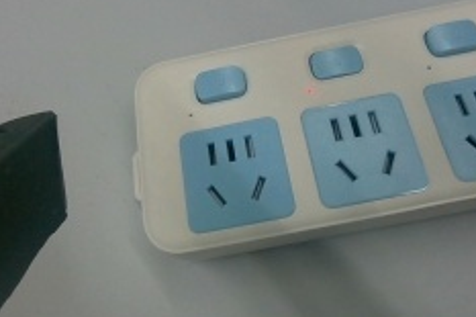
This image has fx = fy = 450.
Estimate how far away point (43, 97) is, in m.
0.20
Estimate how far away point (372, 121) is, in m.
0.15
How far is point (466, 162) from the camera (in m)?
0.14
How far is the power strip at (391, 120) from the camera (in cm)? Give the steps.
Physical span ≈ 7.0 cm
Endpoints: (372, 21), (412, 220)
Span in the image = √((412 - 372)² + (220 - 21)²) = 203 px
Distance = focal length · physical span / span in the image = 450 · 7.0 / 203 = 15.5 cm
